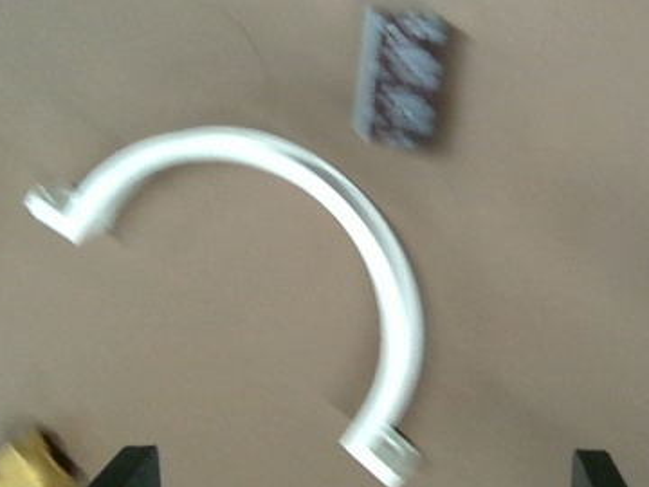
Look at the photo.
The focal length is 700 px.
**Question:** Can you see whether pixel (163, 422) or the white curved clip at (352, 210) is farther from the camera?
**Answer:** Pixel (163, 422)

**Question:** What distance is the dark chip at (408, 76) from the camera at in inches?
**Answer:** About 9.6 inches

**Question:** Please report the distance between the lens and pixel (258, 204). Use inches.
**Answer:** About 12.1 inches

**Question:** If I'm looking through this camera, how far away is pixel (256, 370) in inches?
**Answer:** About 13.0 inches

**Question:** I want the one farther from the camera, pixel (87, 468) or pixel (516, 426).
**Answer:** Pixel (87, 468)

**Question:** Taking depth into account, what's the distance between pixel (87, 468) and the white curved clip at (352, 210) in inches?
**Answer:** About 8.5 inches

**Question:** Which sits in front relative to the camera, pixel (235, 159) or pixel (530, 29)?
**Answer:** Pixel (530, 29)

**Question:** Measure how far pixel (163, 422) and the dark chip at (408, 76) are from each other. Use inches.
**Answer:** About 8.5 inches

